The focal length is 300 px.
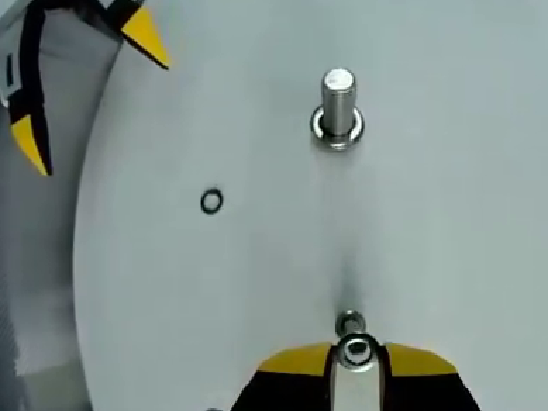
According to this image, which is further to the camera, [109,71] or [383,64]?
[109,71]

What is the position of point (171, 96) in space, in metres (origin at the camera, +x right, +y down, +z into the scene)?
(-0.096, -0.096, 0.245)

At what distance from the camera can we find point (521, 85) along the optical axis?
18.6 centimetres

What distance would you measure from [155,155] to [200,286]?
112 mm

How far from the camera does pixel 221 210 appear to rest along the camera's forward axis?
210 mm

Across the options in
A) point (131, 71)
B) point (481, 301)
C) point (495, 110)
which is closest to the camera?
point (481, 301)

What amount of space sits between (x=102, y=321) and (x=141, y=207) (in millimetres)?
105

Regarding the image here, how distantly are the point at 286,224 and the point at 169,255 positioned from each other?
0.091 m

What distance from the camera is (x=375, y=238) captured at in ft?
0.607

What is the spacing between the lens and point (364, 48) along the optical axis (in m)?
0.220

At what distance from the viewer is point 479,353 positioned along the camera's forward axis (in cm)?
15.1

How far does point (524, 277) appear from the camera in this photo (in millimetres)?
155

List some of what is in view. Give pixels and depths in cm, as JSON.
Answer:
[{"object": "small washer", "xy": [357, 353], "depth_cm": 11.2}, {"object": "large washer", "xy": [335, 130], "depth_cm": 18.3}]

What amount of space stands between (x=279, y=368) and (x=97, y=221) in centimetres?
22.1

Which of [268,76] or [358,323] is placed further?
[268,76]

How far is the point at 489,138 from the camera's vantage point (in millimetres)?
183

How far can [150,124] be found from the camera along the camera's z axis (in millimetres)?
243

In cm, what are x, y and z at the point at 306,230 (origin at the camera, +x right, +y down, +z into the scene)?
(2.1, 1.6, 19.5)
